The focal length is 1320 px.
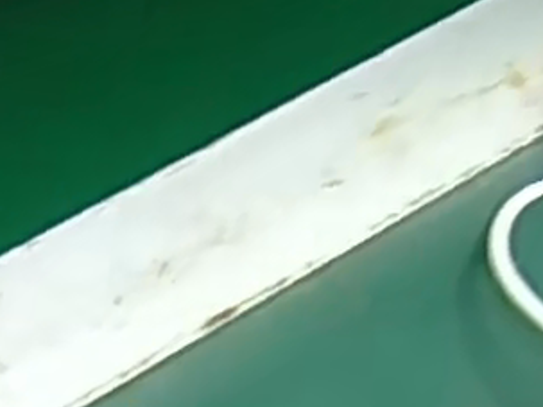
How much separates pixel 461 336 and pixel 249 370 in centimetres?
5.9

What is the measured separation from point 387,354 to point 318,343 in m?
0.019

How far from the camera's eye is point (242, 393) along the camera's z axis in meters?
0.351

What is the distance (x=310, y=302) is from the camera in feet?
1.194

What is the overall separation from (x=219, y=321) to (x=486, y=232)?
0.079 metres

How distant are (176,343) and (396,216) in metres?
0.074

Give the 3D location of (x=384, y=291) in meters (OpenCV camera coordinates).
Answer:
(0.031, 0.024, 0.368)

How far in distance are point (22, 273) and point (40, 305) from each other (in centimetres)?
1.1

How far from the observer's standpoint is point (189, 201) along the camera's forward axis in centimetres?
37.6

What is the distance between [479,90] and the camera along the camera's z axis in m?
0.403

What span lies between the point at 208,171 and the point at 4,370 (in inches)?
3.25

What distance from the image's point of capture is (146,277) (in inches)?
14.23

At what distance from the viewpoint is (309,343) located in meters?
0.359

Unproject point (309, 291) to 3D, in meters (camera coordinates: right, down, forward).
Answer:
(0.010, 0.024, 0.365)

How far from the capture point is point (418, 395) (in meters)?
0.356

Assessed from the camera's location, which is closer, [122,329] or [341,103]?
[122,329]

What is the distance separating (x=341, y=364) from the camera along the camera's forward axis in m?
0.357

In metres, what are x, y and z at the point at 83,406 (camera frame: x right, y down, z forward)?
(-0.049, 0.052, 0.343)

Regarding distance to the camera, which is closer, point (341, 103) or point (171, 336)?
point (171, 336)

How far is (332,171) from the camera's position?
0.386 meters
